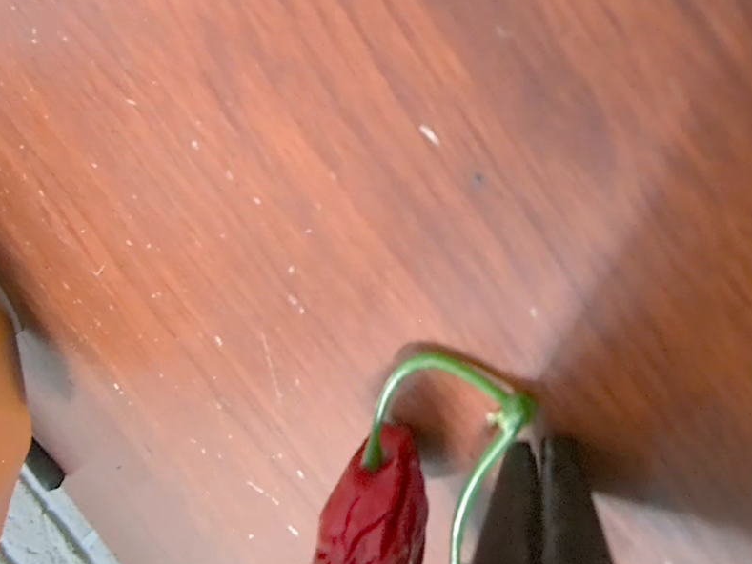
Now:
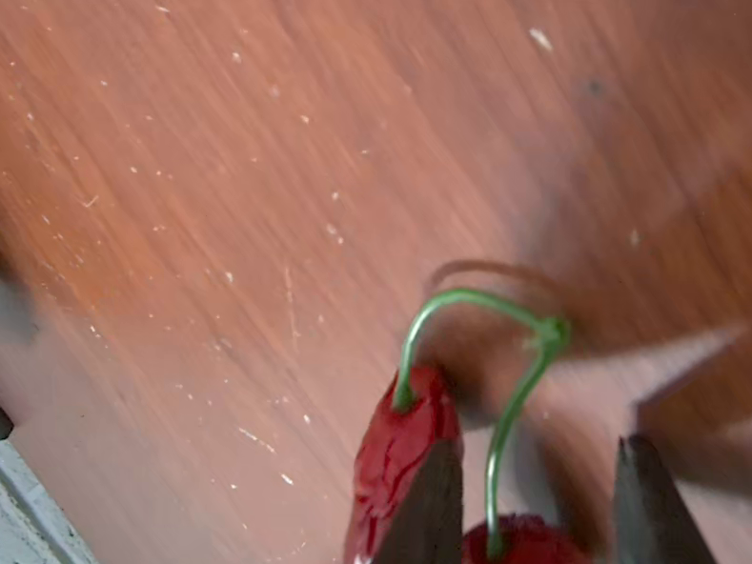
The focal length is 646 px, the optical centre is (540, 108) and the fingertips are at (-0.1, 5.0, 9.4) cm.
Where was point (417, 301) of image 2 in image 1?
[377, 367]
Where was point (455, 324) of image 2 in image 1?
[422, 388]
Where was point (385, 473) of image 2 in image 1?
[345, 532]
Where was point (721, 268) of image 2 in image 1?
[609, 344]
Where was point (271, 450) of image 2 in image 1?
[275, 502]
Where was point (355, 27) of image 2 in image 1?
[283, 120]
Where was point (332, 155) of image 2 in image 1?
[283, 233]
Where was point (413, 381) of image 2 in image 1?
[384, 441]
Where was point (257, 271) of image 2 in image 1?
[240, 337]
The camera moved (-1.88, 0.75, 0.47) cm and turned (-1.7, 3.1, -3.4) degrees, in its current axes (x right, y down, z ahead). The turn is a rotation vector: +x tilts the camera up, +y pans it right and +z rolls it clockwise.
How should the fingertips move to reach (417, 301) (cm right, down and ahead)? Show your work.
In image 1: (377, 367)
Lens distortion: small
With the camera's turn undone = (377, 367) rotated by (1.7, -3.1, 3.4) degrees = (327, 338)
Disparity in x = 327 - 417 = -90 px
Pixels from centre = 327 - 540 = -213 px
Depth = (focal length × move right - pixels from centre × move ahead) / disparity = (646 × (-1.88) - (-213) × 0.47) / (-90) = (-1214.48 - (-100.11)) / (-90) = -1114.37 / (-90) = 12.4 cm
Right of the camera ≈ -2.3 cm
Down from the camera ≈ 3.4 cm
From the fingertips = (right, down, depth) - fingertips = (-2.3, 3.4, 12.4) - (-0.1, 5.0, 9.4) = (-2.2, -1.6, 3.0) cm
Between the fingers? no
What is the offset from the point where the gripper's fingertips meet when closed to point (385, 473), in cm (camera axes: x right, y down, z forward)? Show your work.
In image 1: (345, 532)
Lens distortion: small
With the camera's turn undone = (345, 532) rotated by (1.7, -3.1, 3.4) degrees = (286, 500)
Disparity in x = 286 - 385 = -99 px
Pixels from centre = 286 - 540 = -254 px
Depth = (focal length × move right - pixels from centre × move ahead) / disparity = (646 × (-1.88) - (-254) × 0.47) / (-99) = (-1214.48 - (-119.38)) / (-99) = -1095.1 / (-99) = 11.1 cm
Right of the camera ≈ -2.6 cm
Down from the camera ≈ 5.9 cm
From the fingertips = (right, down, depth) - fingertips = (-2.6, 5.9, 11.1) - (-0.1, 5.0, 9.4) = (-2.5, 0.9, 1.7) cm
Between the fingers? maybe
